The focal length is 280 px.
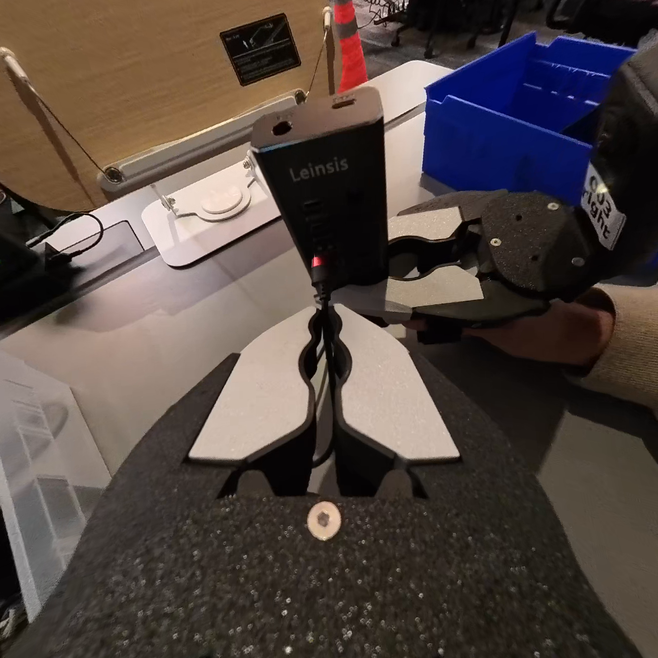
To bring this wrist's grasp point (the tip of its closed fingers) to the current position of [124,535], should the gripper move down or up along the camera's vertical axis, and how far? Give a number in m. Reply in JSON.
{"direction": "down", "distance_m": 0.048}

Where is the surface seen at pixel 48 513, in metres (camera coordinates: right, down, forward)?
(-0.164, 0.108, 0.161)

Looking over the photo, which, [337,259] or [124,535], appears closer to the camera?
[124,535]

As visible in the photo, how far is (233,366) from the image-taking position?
0.088 metres

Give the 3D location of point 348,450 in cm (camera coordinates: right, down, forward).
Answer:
(0.5, 3.2, 7.2)

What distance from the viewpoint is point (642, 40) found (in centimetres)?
129.7

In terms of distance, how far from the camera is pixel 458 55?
217.7cm

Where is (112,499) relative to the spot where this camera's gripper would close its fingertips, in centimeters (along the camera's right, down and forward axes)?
(-4.2, 4.4, -8.7)

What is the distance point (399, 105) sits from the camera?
0.520 m

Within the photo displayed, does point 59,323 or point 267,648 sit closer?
point 267,648

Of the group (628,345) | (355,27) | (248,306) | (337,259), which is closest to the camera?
(337,259)

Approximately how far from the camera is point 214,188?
42.8 centimetres

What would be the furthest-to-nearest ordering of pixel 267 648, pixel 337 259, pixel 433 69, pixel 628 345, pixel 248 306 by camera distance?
pixel 433 69
pixel 248 306
pixel 628 345
pixel 337 259
pixel 267 648

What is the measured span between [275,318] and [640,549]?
1.101 ft

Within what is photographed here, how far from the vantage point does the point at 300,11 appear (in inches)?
10.67

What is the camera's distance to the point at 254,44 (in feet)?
0.866

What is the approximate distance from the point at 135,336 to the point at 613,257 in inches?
16.15

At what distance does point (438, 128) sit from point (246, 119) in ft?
0.766

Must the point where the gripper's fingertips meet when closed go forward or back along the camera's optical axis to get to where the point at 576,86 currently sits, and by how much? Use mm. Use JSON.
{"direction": "forward", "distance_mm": 223}

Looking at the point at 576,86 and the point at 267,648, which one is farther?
the point at 576,86

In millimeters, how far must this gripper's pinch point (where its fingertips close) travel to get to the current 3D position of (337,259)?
32

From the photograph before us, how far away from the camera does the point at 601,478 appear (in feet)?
0.675

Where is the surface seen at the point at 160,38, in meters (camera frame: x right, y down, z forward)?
(-0.143, -0.247, 0.235)

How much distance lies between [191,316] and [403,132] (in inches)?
18.00

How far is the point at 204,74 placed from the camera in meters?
0.255

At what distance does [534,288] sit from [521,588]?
5.95 inches

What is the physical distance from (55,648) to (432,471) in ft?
0.214
